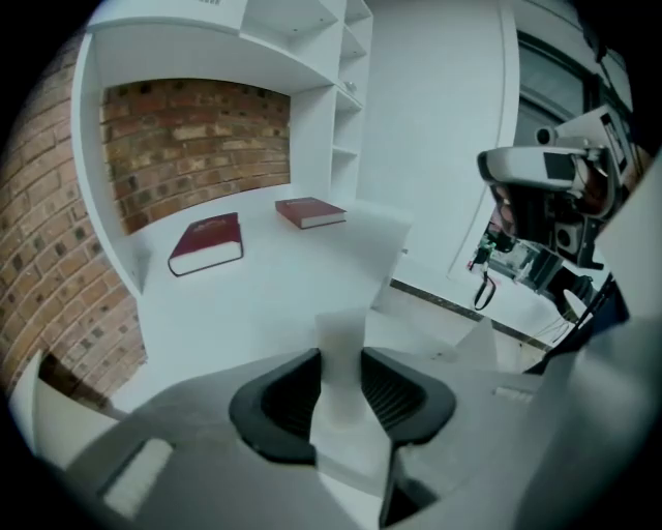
Input: Where along the depth axis is the spot at pixel (x=429, y=263), counting from the camera, in millimetres?
Output: 1143 millimetres
Input: Where along the depth axis is the spot at pixel (x=321, y=361), counting from the camera, in millimetres?
Output: 108 millimetres
Input: Where along the depth axis is the spot at pixel (x=386, y=395), counting from the camera, in millimetres?
Output: 77 millimetres
Input: Where along the depth axis is the spot at pixel (x=219, y=207), counting from the camera, in millimetres?
Output: 463 millimetres
Input: Where along the depth axis is the spot at pixel (x=341, y=245), counting from the camera, in millimetres?
Output: 373 millimetres
Input: Where along the depth axis is the spot at pixel (x=242, y=293), counting from the camera, in millimetres?
Output: 229 millimetres
Input: Need depth of the spot at pixel (x=449, y=288) from the camera. Report lengths in millimetres.
Output: 1165 millimetres
Input: What's the 3D distance the spot at pixel (x=341, y=245) to the spot at pixel (x=449, y=288), in millimetres?
Output: 1279 millimetres
